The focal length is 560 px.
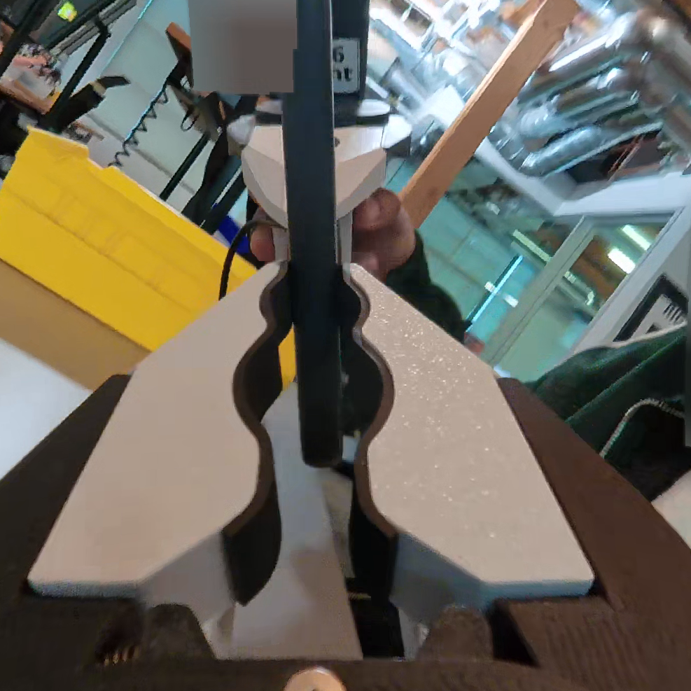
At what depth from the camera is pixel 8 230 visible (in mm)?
435

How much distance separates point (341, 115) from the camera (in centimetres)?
27.9

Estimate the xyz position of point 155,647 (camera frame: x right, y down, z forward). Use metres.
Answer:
(-0.020, 0.031, 0.058)

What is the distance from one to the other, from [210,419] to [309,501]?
35.7 cm

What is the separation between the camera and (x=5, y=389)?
28.4cm

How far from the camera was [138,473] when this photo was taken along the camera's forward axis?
7.7cm

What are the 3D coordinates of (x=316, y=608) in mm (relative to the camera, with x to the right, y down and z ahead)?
(-16, 137, 302)

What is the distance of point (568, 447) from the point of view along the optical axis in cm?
8.4

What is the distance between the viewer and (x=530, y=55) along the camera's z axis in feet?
9.856

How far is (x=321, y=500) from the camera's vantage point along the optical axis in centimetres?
44.9

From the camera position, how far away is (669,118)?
2730mm

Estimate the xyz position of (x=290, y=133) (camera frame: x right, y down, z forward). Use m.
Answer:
(-0.011, -0.044, 0.114)

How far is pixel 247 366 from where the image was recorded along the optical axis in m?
0.098
